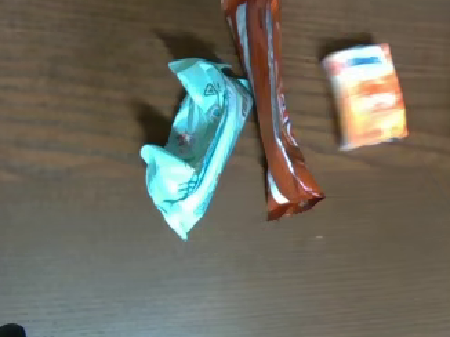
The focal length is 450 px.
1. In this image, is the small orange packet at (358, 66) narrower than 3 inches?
Yep.
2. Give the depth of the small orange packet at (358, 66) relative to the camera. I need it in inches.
13.3 inches.
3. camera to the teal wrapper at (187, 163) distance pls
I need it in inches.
11.1 inches.
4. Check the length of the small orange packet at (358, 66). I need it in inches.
2.9 inches.
